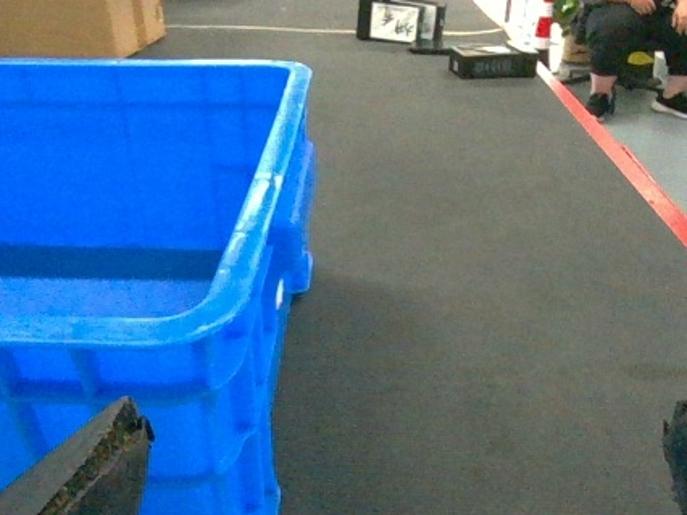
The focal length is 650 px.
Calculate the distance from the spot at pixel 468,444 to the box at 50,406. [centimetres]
24.2 cm
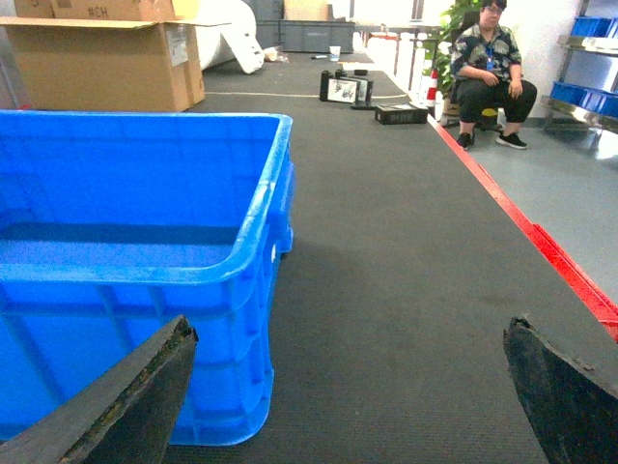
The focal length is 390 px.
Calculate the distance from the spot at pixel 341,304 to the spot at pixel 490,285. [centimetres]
18.8 cm
